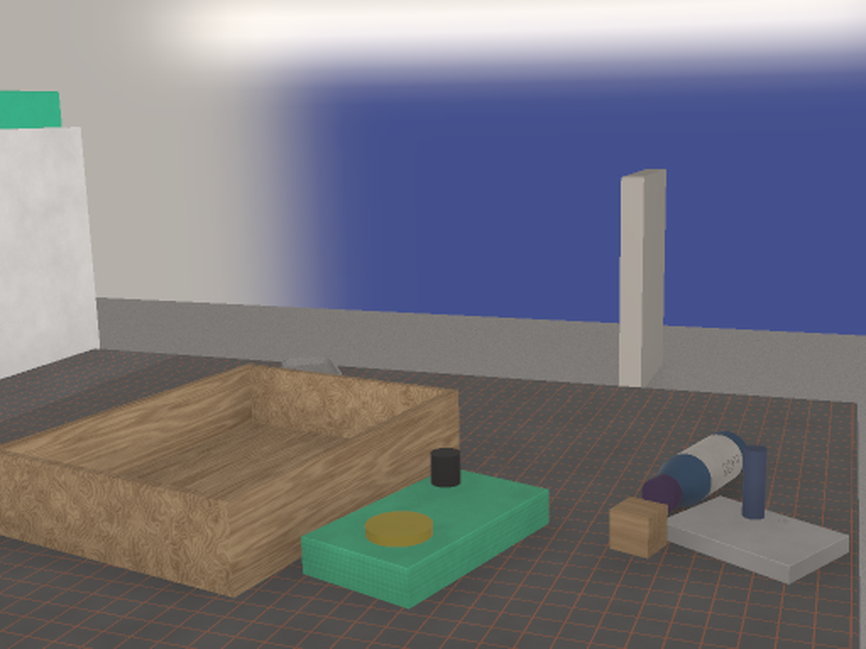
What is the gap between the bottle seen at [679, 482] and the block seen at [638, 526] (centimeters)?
4
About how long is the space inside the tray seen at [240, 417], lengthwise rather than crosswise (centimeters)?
31
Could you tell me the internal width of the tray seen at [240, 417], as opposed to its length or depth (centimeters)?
24
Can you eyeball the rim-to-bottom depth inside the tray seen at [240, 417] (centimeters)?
6
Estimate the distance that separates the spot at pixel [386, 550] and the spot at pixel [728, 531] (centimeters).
26
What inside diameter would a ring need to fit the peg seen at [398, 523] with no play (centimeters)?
5
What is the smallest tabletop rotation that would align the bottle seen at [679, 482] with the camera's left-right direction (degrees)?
51
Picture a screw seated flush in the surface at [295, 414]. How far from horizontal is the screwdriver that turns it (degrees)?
0
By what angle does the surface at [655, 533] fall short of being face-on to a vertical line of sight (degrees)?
90
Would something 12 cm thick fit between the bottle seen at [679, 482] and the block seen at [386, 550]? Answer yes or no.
No
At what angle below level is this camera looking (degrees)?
11
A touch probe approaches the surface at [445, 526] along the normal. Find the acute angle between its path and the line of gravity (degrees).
0
